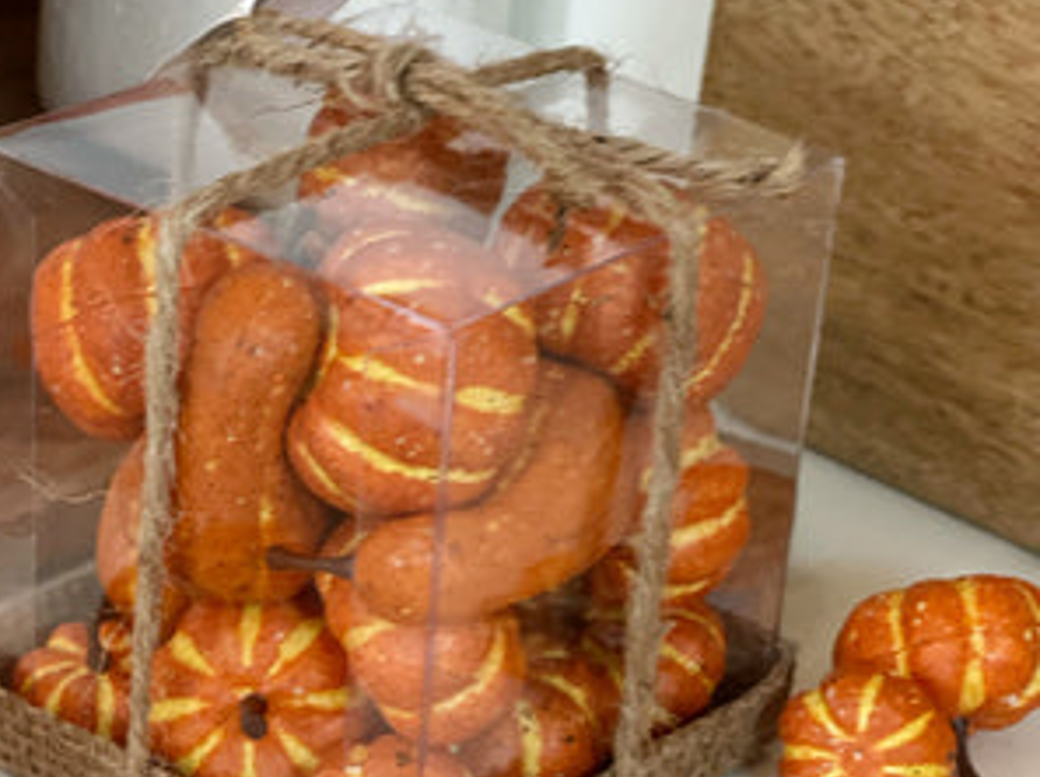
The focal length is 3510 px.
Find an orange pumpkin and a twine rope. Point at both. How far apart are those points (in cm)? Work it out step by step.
Orange pumpkin: at (414, 376), depth ≈ 60.1 cm
Twine rope: at (565, 173), depth ≈ 63.3 cm
Difference in the image plane ≈ 4.7 cm
Depth difference = 63.3 - 60.1 = 3.2 cm
Straight-line distance = sqrt(difference in the image plane^2 + depth difference^2) = sqrt(4.7^2 + 3.2^2) = 5.7 cm
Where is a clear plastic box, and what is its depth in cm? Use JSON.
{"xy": [383, 481], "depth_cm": 61.3}
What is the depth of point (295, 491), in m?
0.639
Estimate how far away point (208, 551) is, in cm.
64.9
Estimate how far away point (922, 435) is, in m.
0.820
